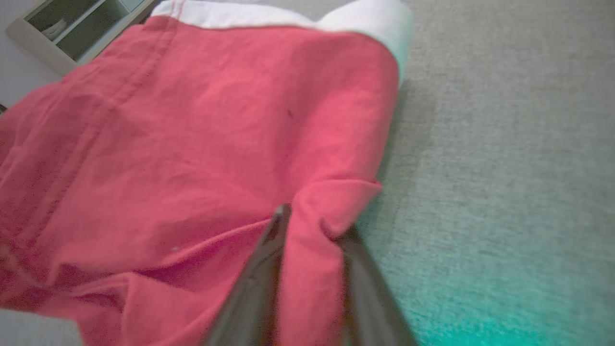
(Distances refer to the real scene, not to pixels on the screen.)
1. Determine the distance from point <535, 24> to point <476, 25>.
2.4 centimetres
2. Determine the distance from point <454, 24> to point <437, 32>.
0.9 centimetres
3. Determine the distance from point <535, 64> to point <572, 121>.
2.9 centimetres
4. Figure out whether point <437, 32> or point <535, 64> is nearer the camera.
point <535, 64>
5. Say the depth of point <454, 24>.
11.9 centimetres
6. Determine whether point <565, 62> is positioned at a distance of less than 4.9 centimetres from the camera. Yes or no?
no
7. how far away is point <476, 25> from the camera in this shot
11.1 centimetres
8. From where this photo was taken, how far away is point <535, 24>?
9.9 centimetres
